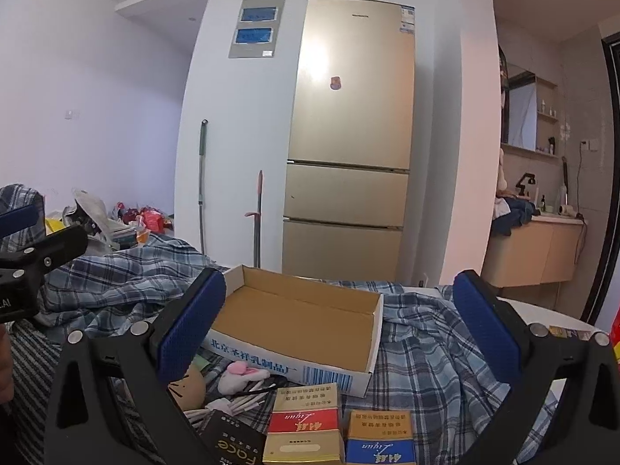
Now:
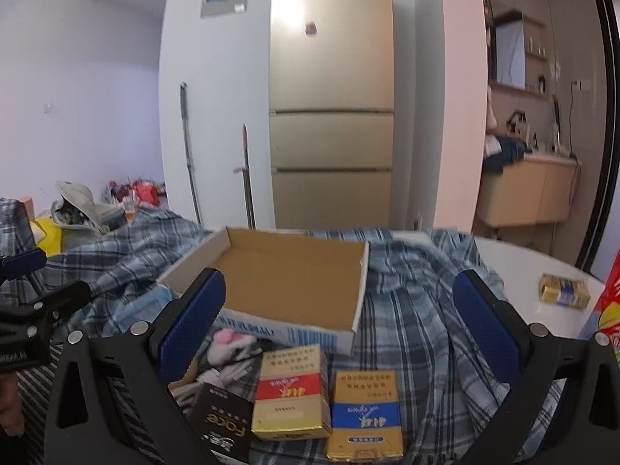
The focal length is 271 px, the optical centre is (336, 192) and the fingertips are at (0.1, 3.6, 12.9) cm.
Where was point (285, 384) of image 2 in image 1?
[301, 418]
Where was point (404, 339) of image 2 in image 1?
[416, 385]
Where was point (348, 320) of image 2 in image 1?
[362, 363]
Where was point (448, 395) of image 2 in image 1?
[459, 436]
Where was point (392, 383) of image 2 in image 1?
[407, 422]
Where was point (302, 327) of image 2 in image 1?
[317, 366]
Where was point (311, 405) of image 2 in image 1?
[328, 439]
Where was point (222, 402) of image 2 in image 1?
[233, 430]
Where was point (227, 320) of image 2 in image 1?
[240, 353]
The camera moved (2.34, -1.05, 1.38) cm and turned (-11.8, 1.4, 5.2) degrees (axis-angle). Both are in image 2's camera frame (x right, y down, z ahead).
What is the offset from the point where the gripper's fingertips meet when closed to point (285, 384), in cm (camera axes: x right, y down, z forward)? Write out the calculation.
Same point in image 1: (301, 418)
Lens distortion: too large to triangulate
Depth ≈ 17.5 cm
Right of the camera ≈ -4.1 cm
Down from the camera ≈ 15.5 cm
Offset = (right, down, depth) − fingertips = (-4.1, 15.5, 17.5) − (0.1, 3.6, 12.9) = (-4.2, 11.9, 4.6) cm
Between the fingers? no
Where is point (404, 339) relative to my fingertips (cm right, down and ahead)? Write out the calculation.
Same point in image 1: (416, 385)
Lens distortion: too large to triangulate
Depth ≈ 26.0 cm
Right of the camera ≈ 7.5 cm
Down from the camera ≈ 16.2 cm
Offset = (right, down, depth) − fingertips = (7.5, 16.2, 26.0) − (0.1, 3.6, 12.9) = (7.4, 12.6, 13.1) cm
Between the fingers? no
